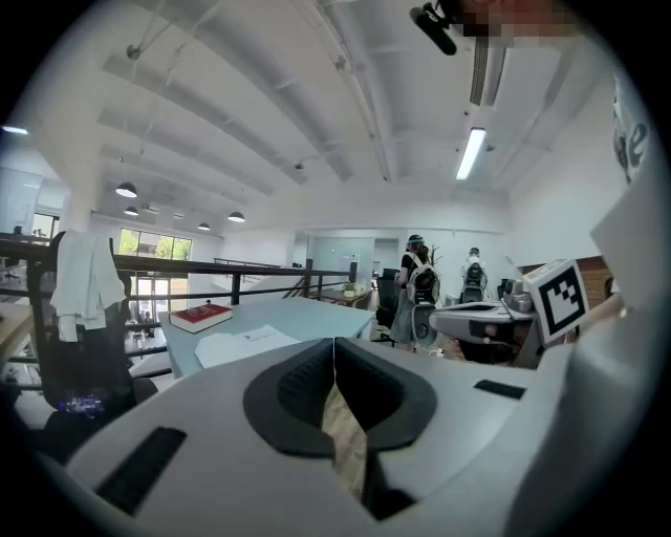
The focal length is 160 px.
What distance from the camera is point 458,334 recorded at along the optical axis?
151 mm

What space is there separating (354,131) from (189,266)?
3.41 metres

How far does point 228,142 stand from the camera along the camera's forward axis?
2717 millimetres

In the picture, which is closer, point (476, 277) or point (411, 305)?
point (411, 305)

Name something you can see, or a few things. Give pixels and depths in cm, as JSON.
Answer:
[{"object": "open book", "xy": [246, 341], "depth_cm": 52.6}]

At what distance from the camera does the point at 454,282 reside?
304.0 centimetres

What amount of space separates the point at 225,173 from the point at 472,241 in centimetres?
663.7

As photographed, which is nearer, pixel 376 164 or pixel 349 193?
pixel 376 164

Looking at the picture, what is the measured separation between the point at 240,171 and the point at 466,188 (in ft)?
20.36

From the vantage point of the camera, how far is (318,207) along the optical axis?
182.07 inches

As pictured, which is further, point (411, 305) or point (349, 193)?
point (349, 193)

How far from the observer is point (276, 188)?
199.34 inches

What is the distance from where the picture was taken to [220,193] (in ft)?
14.73

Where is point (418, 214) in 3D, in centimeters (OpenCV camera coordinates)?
(207.1, -124.0, 349.7)

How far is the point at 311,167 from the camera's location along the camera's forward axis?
393.2cm

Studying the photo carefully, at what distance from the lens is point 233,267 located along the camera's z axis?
1139 mm

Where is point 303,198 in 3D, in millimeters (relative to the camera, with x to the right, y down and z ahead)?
(-986, -2150, 4838)

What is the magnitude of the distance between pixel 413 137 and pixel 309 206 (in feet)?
11.01
